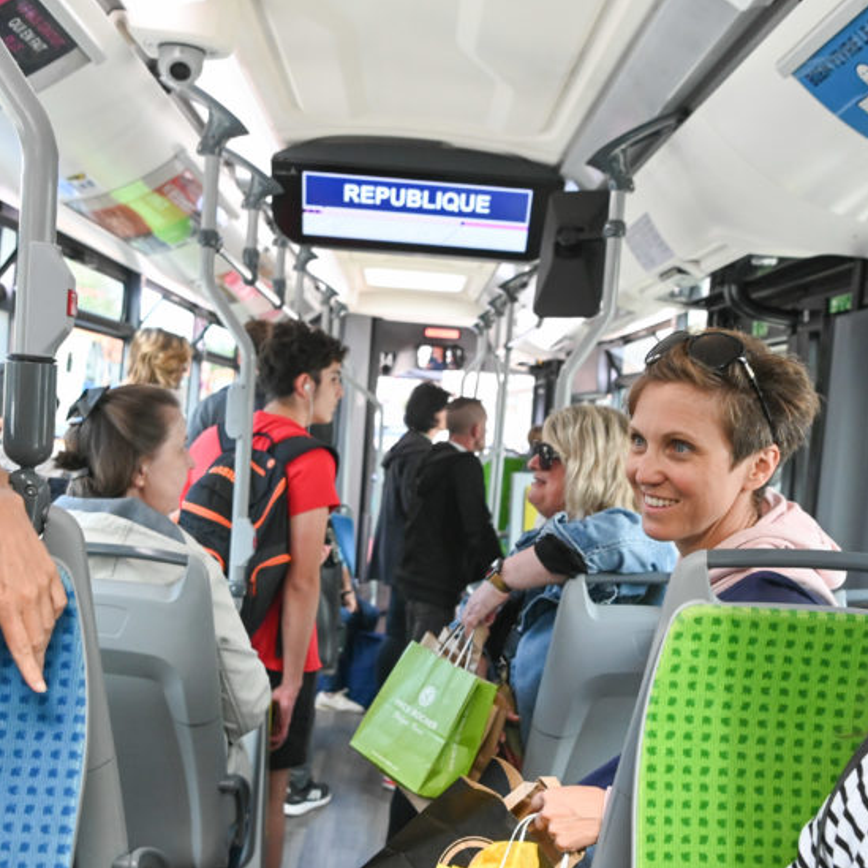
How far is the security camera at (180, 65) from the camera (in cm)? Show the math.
Edges: (154, 60), (205, 60)
Physical span ≈ 15.7 cm
Apparent span = 205 − 154 = 51 px
Focal length ≈ 1050 px
Depth = focal length × physical span / apparent span = 1050 × 15.7 / 51 = 323.2 cm
